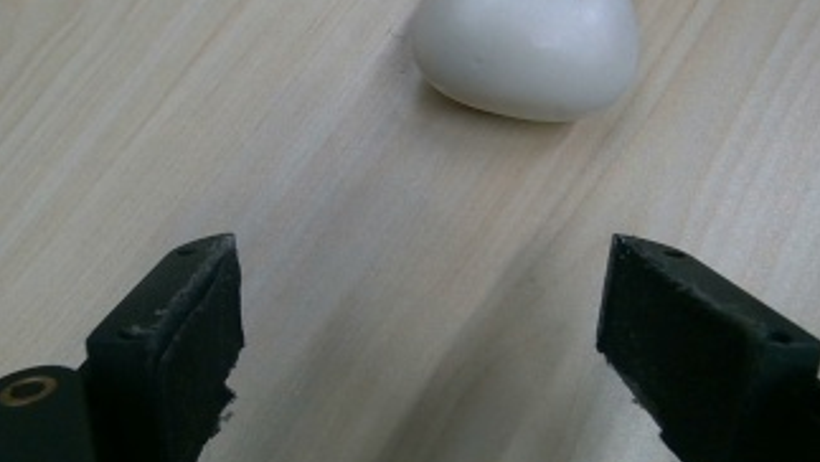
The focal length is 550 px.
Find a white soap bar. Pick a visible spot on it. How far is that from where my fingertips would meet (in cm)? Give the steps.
Where the fingertips would meet: at (420, 272), depth: about 11.4 cm
White soap bar: at (524, 29), depth: about 11.8 cm
Ahead = object depth - fingertip depth = 11.8 - 11.4 = 0.4 cm
Right of the fingertips: about 2.3 cm
Down from the fingertips: about -5.2 cm
Distance = sqrt(ahead^2 + right^2 + down^2) = sqrt(0.4^2 + 2.3^2 + (-5.2)^2) = 5.7 cm
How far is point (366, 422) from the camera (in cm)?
12.9
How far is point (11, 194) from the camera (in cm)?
14.9
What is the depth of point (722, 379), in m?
0.069
